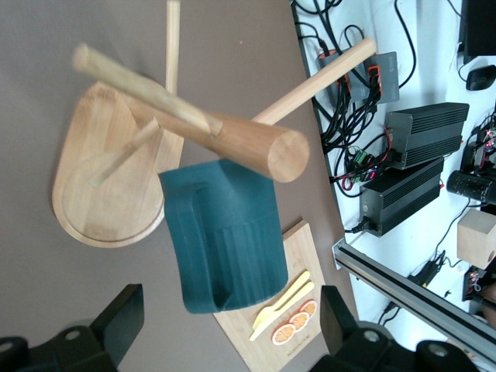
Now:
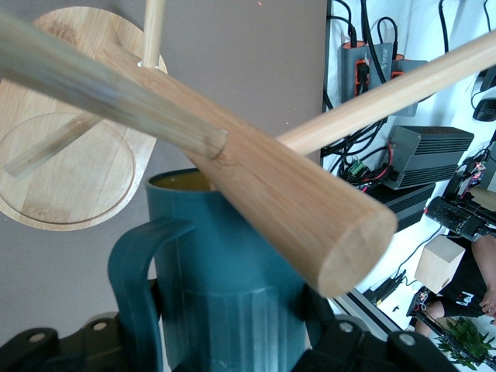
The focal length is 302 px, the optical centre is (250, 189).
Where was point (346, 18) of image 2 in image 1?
[315, 35]
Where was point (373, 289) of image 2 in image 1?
[414, 274]
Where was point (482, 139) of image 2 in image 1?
[484, 106]
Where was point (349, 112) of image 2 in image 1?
[286, 97]
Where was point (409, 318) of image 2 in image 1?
[466, 302]
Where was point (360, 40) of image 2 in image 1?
[332, 49]
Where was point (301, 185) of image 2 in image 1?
[256, 133]
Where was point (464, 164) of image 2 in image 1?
[473, 134]
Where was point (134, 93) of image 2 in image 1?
[171, 109]
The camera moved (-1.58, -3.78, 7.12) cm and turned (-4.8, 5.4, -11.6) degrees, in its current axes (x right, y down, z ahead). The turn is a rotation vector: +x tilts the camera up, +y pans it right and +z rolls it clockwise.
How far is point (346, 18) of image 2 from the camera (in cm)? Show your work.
Match in image 1: (315, 35)
Lens distortion: small
Without the rotation = (315, 35) rotated by (4.8, -5.4, 11.6) degrees = (321, 20)
Shift in x = 321 - 346 = -25 px
Pixels from centre = 321 - 250 = 71 px
Depth = (focal length × move right - pixels from centre × move ahead) / shift = (302 × (-1.58) - 71 × 7.12) / (-25) = (-477.16 - 505.52) / (-25) = -982.68 / (-25) = 39.3 cm
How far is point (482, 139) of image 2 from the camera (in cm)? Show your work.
Match in image 1: (484, 106)
Lens distortion: small
Without the rotation = (484, 106) rotated by (4.8, -5.4, 11.6) degrees = (459, 129)
Shift in x = 459 - 482 = -23 px
Pixels from centre = 459 - 250 = 209 px
Depth = (focal length × move right - pixels from centre × move ahead) / shift = (302 × (-1.58) - 209 × 7.12) / (-23) = (-477.16 - 1488.08) / (-23) = -1965.24 / (-23) = 85.4 cm
